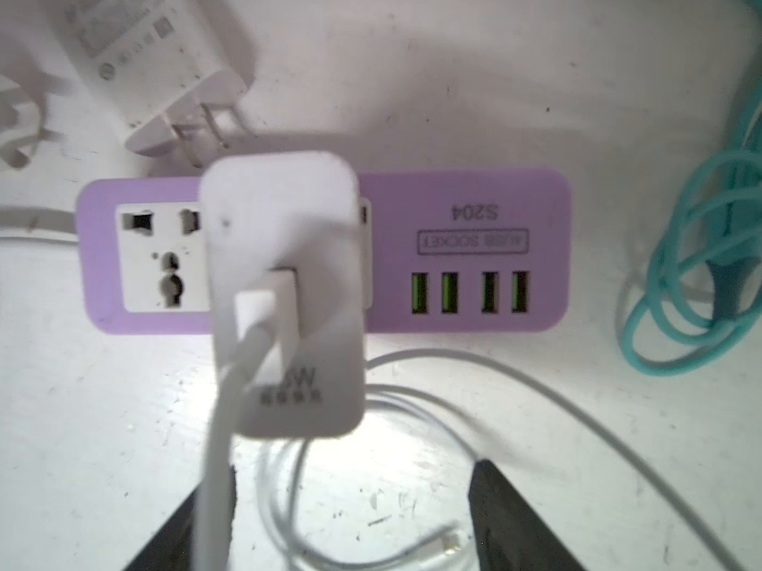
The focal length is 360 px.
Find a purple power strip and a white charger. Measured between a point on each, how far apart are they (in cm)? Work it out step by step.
Purple power strip: at (467, 223), depth ≈ 11.3 cm
White charger: at (128, 23), depth ≈ 12.0 cm
Difference across the image ≈ 12.6 cm
Depth difference = 12.0 − 11.3 = 0.7 cm
Distance = √(difference across the image² + depth difference²) = √(12.6² + 0.7²) = 12.6 cm
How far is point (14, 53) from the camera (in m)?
0.146
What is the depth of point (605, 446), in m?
0.149
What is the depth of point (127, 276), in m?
0.121
